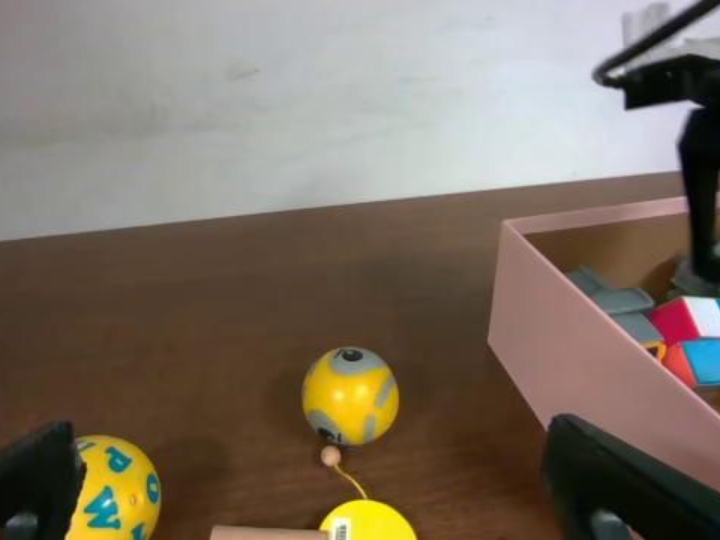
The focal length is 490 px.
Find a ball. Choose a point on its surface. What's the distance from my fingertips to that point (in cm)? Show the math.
Where the fingertips would meet: at (311, 444), depth ≈ 9.5 cm
Ball: at (350, 389), depth ≈ 27.0 cm
Forward = object depth - fingertip depth = 27.0 - 9.5 = 17.5 cm
Right of the fingertips ≈ 2.0 cm
Down from the fingertips ≈ 3.1 cm
Straight-line distance = sqrt(forward^2 + right^2 + down^2) = sqrt(17.5^2 + 2.0^2 + 3.1^2) = 17.9 cm
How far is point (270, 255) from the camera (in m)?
0.526
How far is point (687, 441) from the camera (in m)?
0.191
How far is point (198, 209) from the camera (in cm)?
61.8
